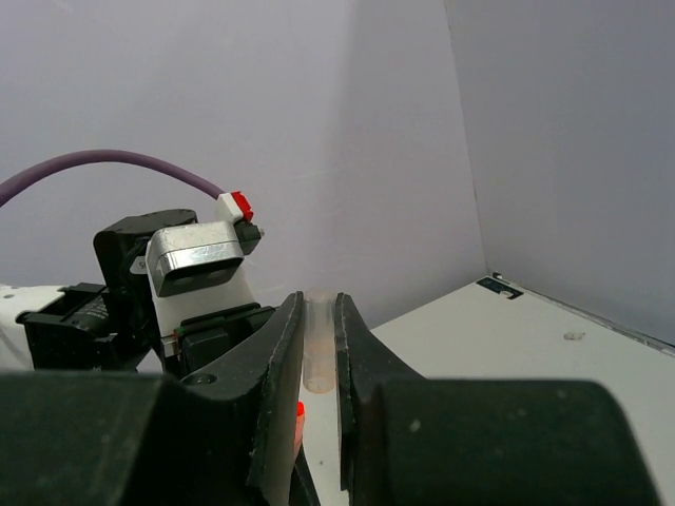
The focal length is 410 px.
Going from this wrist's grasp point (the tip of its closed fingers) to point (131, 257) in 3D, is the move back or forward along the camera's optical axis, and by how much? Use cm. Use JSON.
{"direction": "forward", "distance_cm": 13.0}

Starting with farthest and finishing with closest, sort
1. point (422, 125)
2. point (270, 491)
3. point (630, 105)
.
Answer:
point (422, 125), point (630, 105), point (270, 491)

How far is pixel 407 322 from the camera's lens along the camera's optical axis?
0.825m

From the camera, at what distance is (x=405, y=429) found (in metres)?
0.032

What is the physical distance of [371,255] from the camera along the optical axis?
2.771 feet

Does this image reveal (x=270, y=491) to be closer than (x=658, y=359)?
Yes

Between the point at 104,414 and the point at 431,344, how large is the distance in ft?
2.440

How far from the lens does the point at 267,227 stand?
756 mm

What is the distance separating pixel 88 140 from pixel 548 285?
838 mm

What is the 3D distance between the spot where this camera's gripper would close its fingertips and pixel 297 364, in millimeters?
35

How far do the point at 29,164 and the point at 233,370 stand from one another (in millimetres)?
701

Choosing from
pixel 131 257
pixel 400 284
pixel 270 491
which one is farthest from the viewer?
pixel 400 284

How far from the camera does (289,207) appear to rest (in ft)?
2.496

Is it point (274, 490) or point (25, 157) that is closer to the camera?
point (274, 490)

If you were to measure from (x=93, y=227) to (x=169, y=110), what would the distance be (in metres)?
0.224

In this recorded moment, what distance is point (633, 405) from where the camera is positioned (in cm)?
51.1

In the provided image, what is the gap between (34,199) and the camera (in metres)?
0.617

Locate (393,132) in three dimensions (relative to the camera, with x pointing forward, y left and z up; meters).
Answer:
(0.790, -0.107, 0.243)

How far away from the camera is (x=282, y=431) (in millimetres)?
87

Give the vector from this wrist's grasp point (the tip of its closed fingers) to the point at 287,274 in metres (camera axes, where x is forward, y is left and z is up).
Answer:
(0.644, 0.090, -0.013)

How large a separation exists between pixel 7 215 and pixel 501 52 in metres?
0.826

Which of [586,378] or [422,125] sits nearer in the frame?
[586,378]

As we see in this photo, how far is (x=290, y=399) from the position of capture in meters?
0.101

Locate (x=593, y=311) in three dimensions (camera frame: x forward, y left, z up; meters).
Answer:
(0.718, -0.448, -0.092)

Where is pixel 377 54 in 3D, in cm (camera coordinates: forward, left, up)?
(74.1, -7.1, 37.0)

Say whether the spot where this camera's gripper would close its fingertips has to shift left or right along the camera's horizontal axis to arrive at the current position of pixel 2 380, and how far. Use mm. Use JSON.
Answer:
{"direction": "left", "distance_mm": 22}
